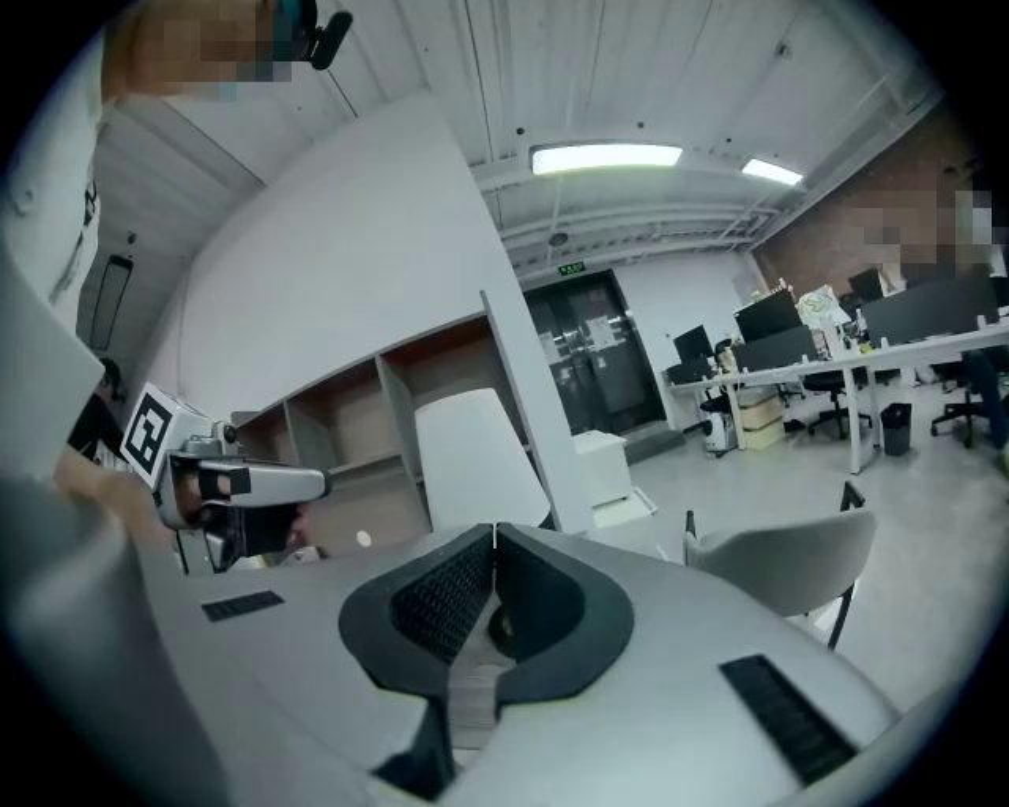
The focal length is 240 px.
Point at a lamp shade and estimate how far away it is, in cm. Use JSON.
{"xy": [478, 468], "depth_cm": 25.7}
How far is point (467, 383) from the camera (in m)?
0.60
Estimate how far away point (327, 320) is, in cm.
63.6
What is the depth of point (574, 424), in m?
3.15
